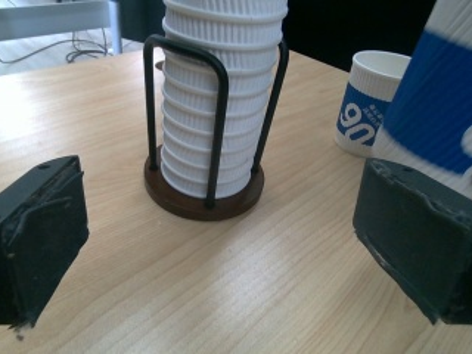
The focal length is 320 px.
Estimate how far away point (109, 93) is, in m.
0.410
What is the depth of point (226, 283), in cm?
21.4
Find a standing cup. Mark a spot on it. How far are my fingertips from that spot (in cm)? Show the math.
Where the fingertips would meet: pixel (229, 182), depth ≈ 11.2 cm
Standing cup: pixel (372, 103), depth ≈ 30.8 cm
Forward = object depth − fingertip depth = 30.8 − 11.2 = 19.6 cm
Right of the fingertips ≈ 15.6 cm
Down from the fingertips ≈ -7.3 cm
Total distance = √(forward² + right² + down²) = √(19.6² + 15.6² + (-7.3)²) = 26.1 cm
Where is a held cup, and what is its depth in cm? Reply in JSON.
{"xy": [463, 95], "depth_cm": 13.7}
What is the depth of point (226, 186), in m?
0.253
